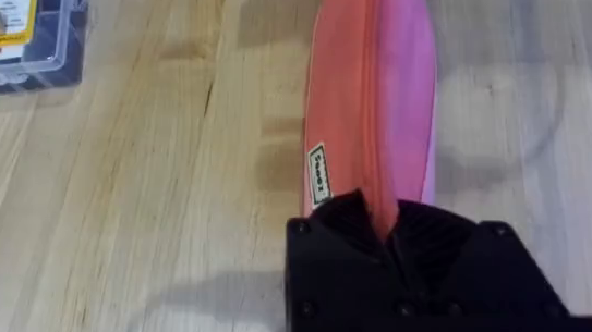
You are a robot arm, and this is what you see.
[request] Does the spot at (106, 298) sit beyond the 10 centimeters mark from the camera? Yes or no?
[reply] yes
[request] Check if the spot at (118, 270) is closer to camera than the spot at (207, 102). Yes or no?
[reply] yes
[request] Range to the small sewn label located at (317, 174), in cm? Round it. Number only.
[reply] 23
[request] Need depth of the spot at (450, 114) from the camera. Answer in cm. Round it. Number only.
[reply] 30
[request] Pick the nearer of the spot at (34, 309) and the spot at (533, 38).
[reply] spot at (34, 309)
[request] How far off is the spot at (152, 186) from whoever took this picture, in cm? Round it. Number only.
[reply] 28
